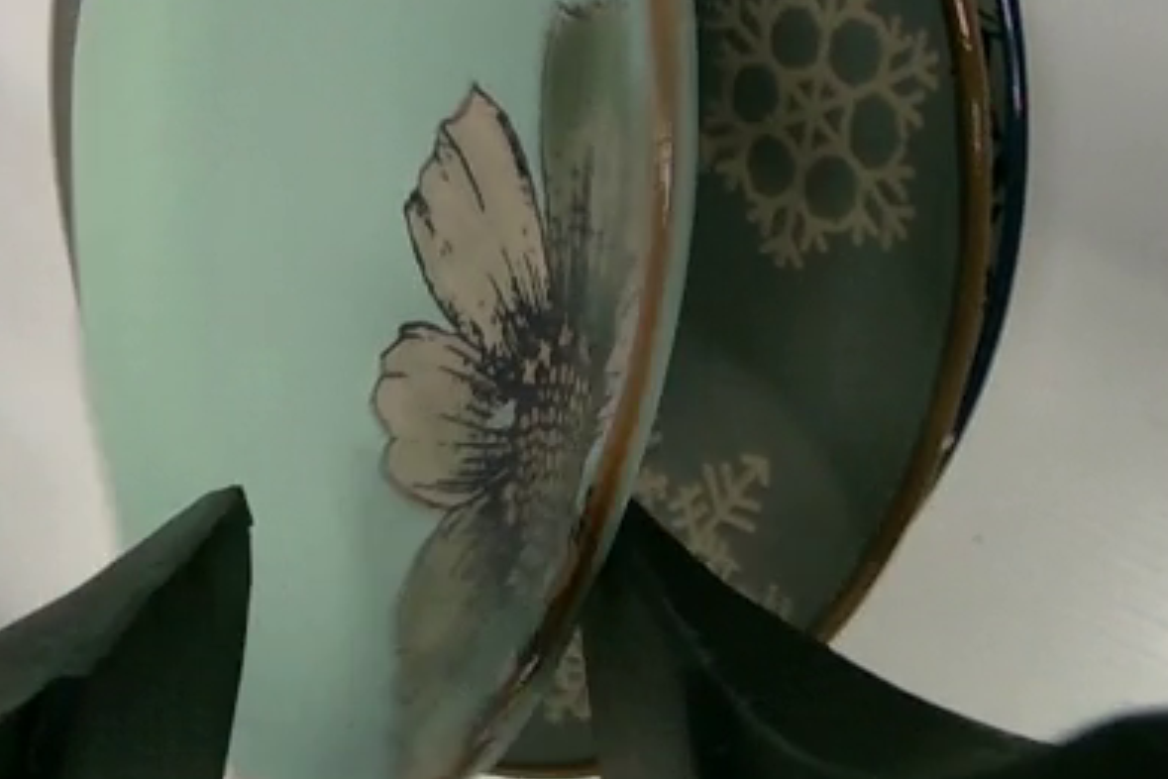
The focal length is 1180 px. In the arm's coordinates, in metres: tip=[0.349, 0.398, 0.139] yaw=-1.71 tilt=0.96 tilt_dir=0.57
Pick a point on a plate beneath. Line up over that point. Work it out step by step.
Plate beneath: at (821, 141)
Going straight down, the gripper lands at: (793, 376)
Gap right in the image ≈ 0.033 m
Gap up in the image ≈ 0.045 m
Image right, in the arm's axes = (cos(yaw), sin(yaw)) = (cos(-1.71), sin(-1.71)) = (-0.139, -0.990)
Image up, in the arm's axes = (-sin(yaw), cos(yaw)) = (0.990, -0.139)
Move = gap right × image right + gap up × image up = 0.033 × (-0.139, -0.990) + 0.045 × (0.990, -0.139) = (0.040, -0.039) m
Target = tip + move = (0.349, 0.398) + (0.040, -0.039) = (0.389, 0.359) m
Length of the move = √(0.040² + (-0.039)²) = 0.056 m
Lined up before moving (within 0.02 m)? 0.056 ≥ 0.02, so no
